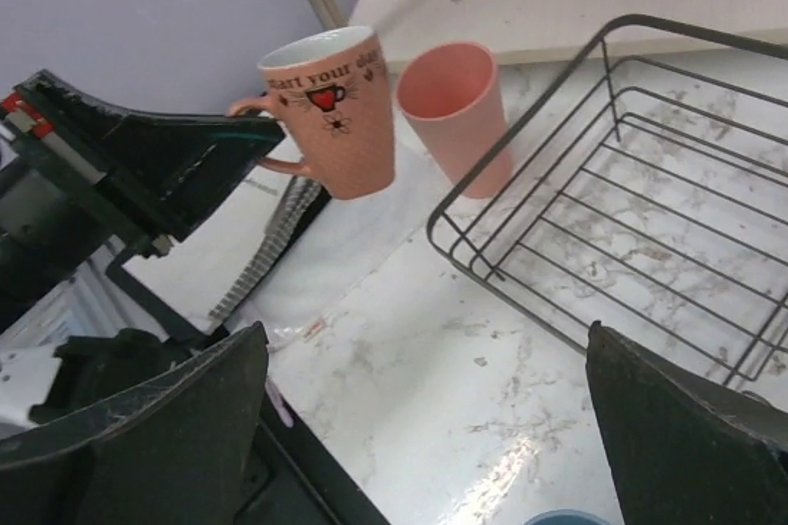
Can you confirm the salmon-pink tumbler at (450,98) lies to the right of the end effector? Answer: yes
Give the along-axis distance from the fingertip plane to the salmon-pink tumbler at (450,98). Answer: 36.7 cm.
